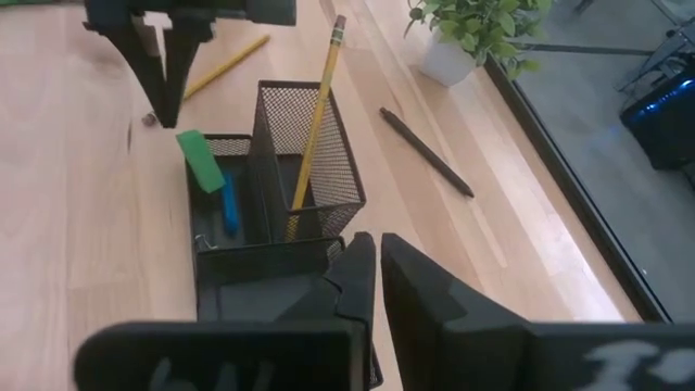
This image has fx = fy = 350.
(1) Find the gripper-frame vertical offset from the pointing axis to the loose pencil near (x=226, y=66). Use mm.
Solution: Up: 52mm.
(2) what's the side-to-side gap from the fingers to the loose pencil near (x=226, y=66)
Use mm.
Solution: Left: 135mm.
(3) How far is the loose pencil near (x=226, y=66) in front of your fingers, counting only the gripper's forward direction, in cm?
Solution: About 29.2cm.
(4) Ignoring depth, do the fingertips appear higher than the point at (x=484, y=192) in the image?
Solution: No.
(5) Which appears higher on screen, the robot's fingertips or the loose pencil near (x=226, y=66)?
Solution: The loose pencil near (x=226, y=66).
